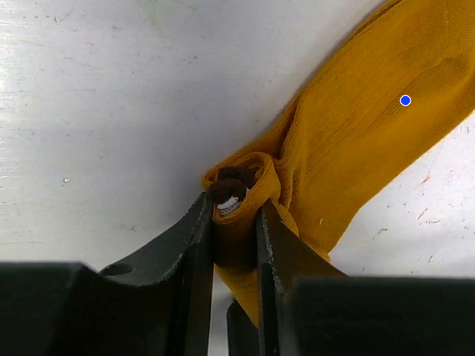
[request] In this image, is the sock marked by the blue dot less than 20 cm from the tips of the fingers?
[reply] Yes
